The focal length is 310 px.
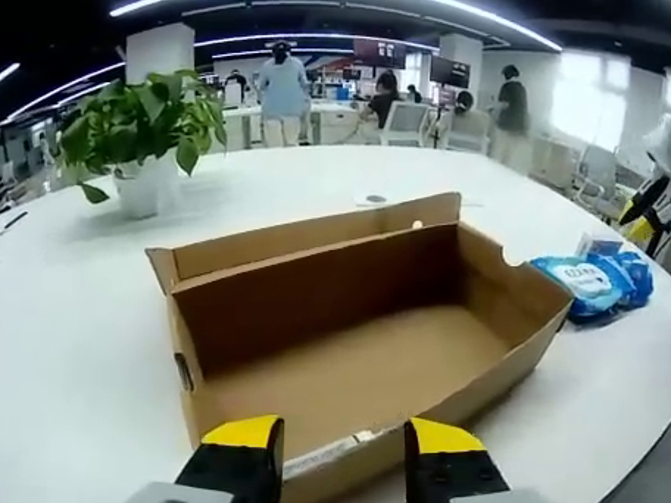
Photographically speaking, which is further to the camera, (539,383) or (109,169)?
(109,169)

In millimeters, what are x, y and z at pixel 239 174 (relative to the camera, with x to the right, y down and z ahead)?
(-256, -208, 781)

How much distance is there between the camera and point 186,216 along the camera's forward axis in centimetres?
54.3

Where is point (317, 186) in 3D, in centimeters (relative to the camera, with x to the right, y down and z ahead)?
(-4.1, -14.6, 68.2)

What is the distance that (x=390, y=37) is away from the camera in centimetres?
480.7

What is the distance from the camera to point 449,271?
0.34 m

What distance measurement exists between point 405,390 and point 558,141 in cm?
453.8

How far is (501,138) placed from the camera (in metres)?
2.99

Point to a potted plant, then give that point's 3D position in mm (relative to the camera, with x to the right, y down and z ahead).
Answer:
(140, 137), at (-337, -204, 435)

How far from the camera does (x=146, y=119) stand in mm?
422

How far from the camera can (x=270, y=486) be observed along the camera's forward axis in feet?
0.21

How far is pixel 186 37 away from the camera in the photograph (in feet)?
13.09

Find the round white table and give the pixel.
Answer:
[22,336]

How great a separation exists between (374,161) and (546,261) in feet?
2.11

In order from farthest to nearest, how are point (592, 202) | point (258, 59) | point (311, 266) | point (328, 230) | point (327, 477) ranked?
point (258, 59) → point (592, 202) → point (328, 230) → point (311, 266) → point (327, 477)

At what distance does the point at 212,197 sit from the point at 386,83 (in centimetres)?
246.3

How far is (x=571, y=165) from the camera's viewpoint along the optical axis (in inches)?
119.37

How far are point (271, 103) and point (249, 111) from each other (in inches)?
23.27
